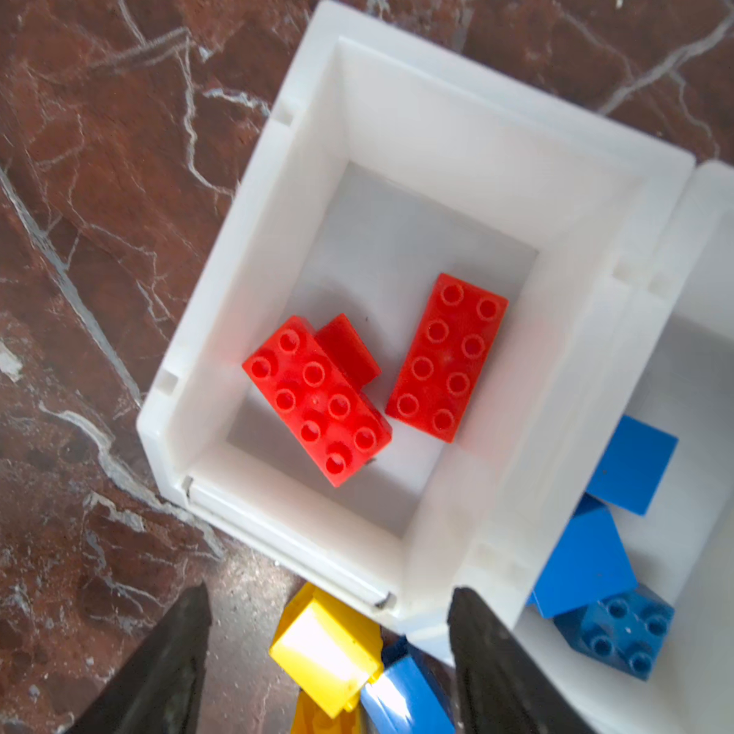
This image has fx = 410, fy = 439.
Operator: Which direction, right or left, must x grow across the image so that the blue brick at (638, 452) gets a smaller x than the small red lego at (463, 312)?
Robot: Left.
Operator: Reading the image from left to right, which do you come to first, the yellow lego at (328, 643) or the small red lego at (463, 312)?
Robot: The yellow lego.
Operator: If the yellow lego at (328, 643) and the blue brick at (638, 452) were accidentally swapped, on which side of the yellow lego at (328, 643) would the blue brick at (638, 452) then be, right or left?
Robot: Left.
